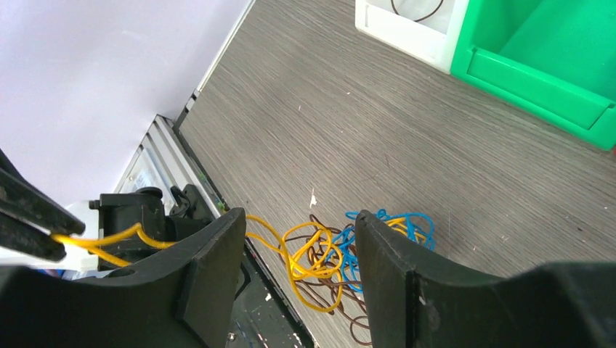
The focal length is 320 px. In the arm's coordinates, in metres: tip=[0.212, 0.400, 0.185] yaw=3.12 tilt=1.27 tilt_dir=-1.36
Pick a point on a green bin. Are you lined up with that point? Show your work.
Green bin: at (535, 56)
Where the gripper would land if lowered vertically: (413, 246)
Error right in the picture ≈ 0.119 m
Error up in the picture ≈ 0.142 m
Picture right, in the arm's axes = (cos(yaw), sin(yaw)) = (cos(3.12), sin(3.12)) = (-1.000, 0.022)
Picture up, in the arm's axes = (-sin(yaw), cos(yaw)) = (-0.022, -1.000)
Move = error right · picture right + error up · picture up = 0.119 · (-1.000, 0.022) + 0.142 · (-0.022, -1.000) = (-0.122, -0.139) m
Target = tip + move = (0.212, 0.400) + (-0.122, -0.139) = (0.090, 0.261) m
Distance to move = √((-0.122)² + (-0.139)²) = 0.185 m
Lined up (within 0.02 m)? 0.185 ≥ 0.02, so no
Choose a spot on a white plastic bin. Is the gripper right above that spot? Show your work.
White plastic bin: at (424, 39)
Where the gripper would land if lowered vertically: (413, 246)
Error right in the picture ≈ 0.045 m
Error up in the picture ≈ 0.168 m
Picture right, in the arm's axes = (cos(yaw), sin(yaw)) = (cos(3.12), sin(3.12)) = (-1.000, 0.022)
Picture up, in the arm's axes = (-sin(yaw), cos(yaw)) = (-0.022, -1.000)
Move = error right · picture right + error up · picture up = 0.045 · (-1.000, 0.022) + 0.168 · (-0.022, -1.000) = (-0.049, -0.167) m
Target = tip + move = (0.212, 0.400) + (-0.049, -0.167) = (0.163, 0.233) m
Distance to move = √((-0.049)² + (-0.167)²) = 0.174 m
Lined up (within 0.02 m)? 0.174 ≥ 0.02, so no
